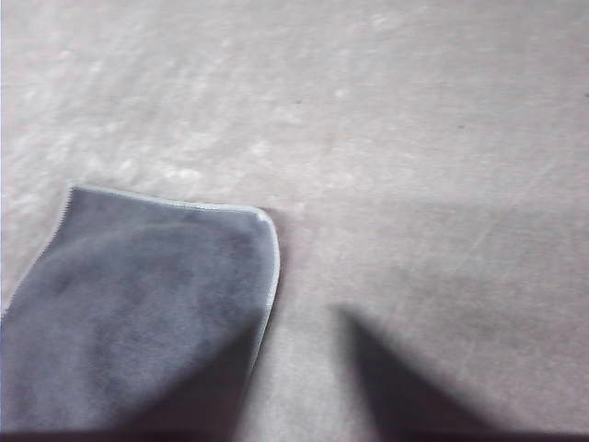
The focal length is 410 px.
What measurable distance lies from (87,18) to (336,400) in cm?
61.2

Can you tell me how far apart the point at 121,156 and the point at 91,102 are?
0.114 m

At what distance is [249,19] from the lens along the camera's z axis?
1.535ft

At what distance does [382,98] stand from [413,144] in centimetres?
5.8

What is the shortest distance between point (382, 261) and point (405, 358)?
64 millimetres

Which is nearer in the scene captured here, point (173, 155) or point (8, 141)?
point (173, 155)

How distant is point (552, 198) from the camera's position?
0.886 feet

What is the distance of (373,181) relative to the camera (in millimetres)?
318

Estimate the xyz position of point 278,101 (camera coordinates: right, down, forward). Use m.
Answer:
(-0.023, -0.111, 0.392)

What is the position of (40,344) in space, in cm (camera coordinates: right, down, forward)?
(-21.3, 10.2, 34.0)

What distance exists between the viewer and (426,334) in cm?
25.5

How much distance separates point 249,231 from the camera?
1.085 ft

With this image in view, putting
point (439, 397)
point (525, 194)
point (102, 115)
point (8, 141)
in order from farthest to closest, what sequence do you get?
1. point (8, 141)
2. point (102, 115)
3. point (525, 194)
4. point (439, 397)

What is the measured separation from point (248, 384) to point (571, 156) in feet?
0.924

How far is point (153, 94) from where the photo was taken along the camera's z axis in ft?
1.506

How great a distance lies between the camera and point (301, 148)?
356 mm

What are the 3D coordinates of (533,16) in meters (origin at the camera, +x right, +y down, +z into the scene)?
(0.191, -0.169, 0.345)

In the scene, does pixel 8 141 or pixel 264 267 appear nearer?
pixel 264 267

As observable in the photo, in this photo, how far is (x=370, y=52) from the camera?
38.4cm

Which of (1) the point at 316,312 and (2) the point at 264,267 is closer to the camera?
(1) the point at 316,312

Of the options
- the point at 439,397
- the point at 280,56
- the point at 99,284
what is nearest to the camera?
the point at 439,397

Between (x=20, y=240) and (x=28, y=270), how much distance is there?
4.3 centimetres

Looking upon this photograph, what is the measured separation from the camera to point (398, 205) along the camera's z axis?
302 mm
